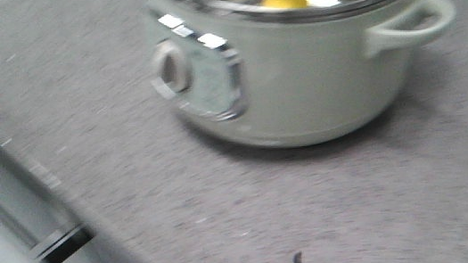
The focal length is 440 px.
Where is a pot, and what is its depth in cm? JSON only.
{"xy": [260, 73], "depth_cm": 32.5}
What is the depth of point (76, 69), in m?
0.498
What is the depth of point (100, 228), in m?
0.368
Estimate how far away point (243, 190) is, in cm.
37.9
